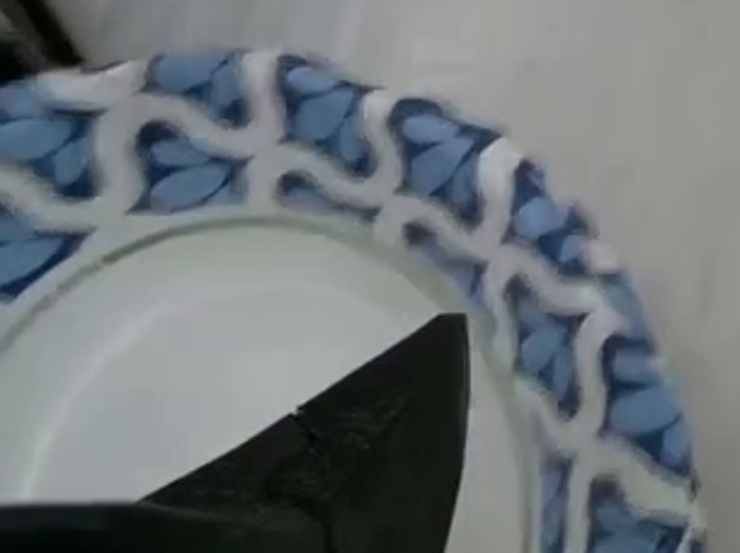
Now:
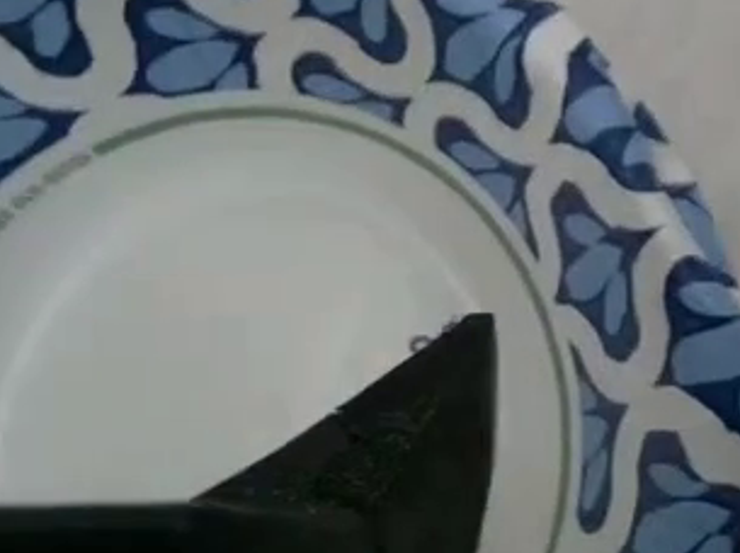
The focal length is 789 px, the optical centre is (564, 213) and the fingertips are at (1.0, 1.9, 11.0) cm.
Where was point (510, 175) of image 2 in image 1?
[468, 269]
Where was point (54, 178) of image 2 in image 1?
[66, 287]
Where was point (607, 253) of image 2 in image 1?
[553, 332]
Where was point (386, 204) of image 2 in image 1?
[360, 297]
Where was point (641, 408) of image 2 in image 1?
[586, 457]
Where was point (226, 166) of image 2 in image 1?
[218, 269]
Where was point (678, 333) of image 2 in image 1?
[613, 395]
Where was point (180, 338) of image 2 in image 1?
[181, 423]
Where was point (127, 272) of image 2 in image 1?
[132, 367]
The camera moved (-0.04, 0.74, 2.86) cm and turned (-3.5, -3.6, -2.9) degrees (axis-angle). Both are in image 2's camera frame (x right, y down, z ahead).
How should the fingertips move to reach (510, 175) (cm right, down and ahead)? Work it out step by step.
In image 1: (468, 269)
Lens distortion: small
With the camera's turn undone = (468, 269) rotated by (3.5, 3.6, 2.9) degrees = (517, 217)
Parallax in y = 217 − 175 = 42 px
Pixels from centre = 217 − 213 = 4 px
Depth = (focal length × move down − pixels from centre × move ahead) / parallax = (789 × 0.74 − 4 × 2.86) / 42 = (583.86 − 11.44) / 42 = 572.42 / 42 = 13.6 cm
Right of the camera = (x − centre x) × depth / focal length = (510 − 564) × 13.6 / 789 = -0.9 cm
Down from the camera = (y − centre y) × depth / focal length = (175 − 213) × 13.6 / 789 = -0.7 cm
Offset = (right, down, depth) − fingertips = (-0.9, -0.7, 13.6) − (1.0, 1.9, 11.0) = (-1.9, -2.6, 2.6) cm
Is that point where the fingertips would close? no
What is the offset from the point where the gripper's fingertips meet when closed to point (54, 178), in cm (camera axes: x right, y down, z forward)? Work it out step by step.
In image 1: (66, 287)
Lens distortion: small
With the camera's turn undone = (66, 287) rotated by (3.5, 3.6, 2.9) degrees = (132, 214)
Parallax in x = 132 − 54 = 78 px
Pixels from centre = 132 − 564 = -432 px
Depth = (focal length × move right − pixels from centre × move ahead) / parallax = (789 × (-0.04) − (-432) × 2.86) / 78 = (-31.56 − (-1235.52)) / 78 = 1203.96 / 78 = 15.4 cm
Right of the camera ≈ -10.1 cm
Down from the camera ≈ -0.7 cm
Offset = (right, down, depth) − fingertips = (-10.1, -0.7, 15.4) − (1.0, 1.9, 11.0) = (-11.1, -2.6, 4.4) cm
Is that point where the fingertips would close? no
